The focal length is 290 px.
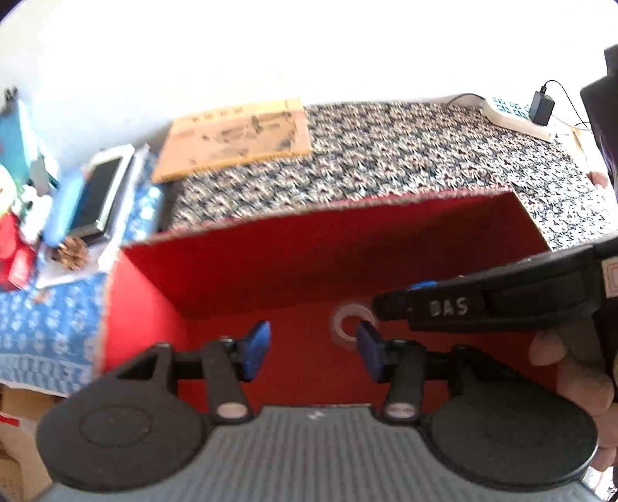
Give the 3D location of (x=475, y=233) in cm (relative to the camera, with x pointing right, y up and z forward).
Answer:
(13.0, 1.9, 21.4)

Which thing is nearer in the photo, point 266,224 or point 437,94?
point 266,224

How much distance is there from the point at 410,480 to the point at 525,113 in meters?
0.662

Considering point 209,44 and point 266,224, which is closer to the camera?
point 266,224

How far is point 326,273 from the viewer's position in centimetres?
22.8

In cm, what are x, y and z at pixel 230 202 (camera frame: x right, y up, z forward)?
(-11.1, 6.8, 34.6)

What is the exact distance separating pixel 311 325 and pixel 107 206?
1.191 feet

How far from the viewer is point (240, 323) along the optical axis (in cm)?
25.2

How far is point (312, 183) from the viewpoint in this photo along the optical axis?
35.8 cm

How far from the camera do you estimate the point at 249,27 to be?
34.6 cm

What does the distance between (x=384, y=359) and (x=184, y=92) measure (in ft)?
1.759

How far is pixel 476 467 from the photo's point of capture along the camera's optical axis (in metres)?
0.038

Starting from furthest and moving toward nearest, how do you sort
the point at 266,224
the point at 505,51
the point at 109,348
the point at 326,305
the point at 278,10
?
the point at 505,51
the point at 278,10
the point at 326,305
the point at 266,224
the point at 109,348

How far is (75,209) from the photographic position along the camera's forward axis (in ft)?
1.110

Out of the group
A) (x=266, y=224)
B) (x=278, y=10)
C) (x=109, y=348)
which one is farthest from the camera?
(x=278, y=10)

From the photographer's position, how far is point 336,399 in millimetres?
213

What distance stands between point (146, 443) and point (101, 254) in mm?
391

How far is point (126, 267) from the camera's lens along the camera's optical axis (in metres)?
0.164

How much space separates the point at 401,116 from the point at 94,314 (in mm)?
564

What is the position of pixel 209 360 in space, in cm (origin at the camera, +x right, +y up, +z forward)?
(-3.5, -3.4, 8.4)

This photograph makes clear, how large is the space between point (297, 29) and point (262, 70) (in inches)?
3.75

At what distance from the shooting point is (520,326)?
0.222 feet

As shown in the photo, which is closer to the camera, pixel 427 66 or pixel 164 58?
pixel 164 58
